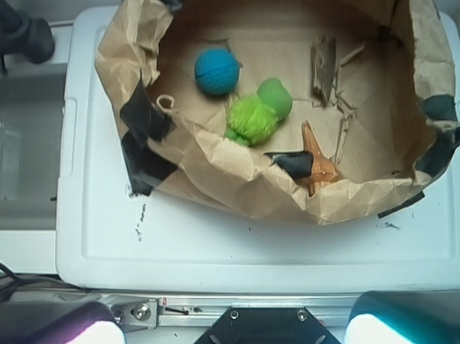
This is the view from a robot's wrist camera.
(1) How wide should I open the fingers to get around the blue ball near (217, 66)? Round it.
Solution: 4 cm
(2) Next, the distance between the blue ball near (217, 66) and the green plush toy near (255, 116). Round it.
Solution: 6 cm
